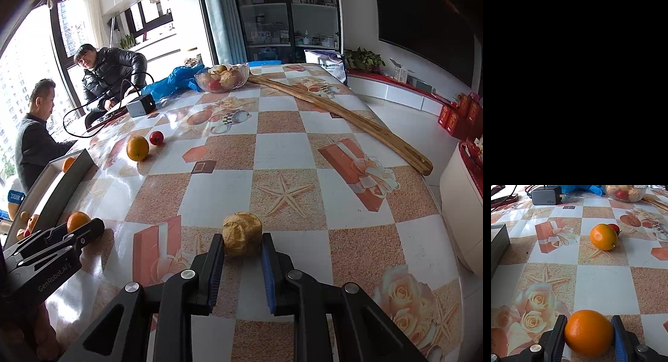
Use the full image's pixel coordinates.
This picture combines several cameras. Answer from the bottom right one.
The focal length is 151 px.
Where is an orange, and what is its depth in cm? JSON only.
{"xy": [589, 332], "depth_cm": 9.1}
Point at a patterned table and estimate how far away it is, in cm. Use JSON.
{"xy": [604, 284], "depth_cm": 15.9}
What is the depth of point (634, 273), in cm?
17.2
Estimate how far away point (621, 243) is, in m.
0.210
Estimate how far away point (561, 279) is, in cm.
16.1
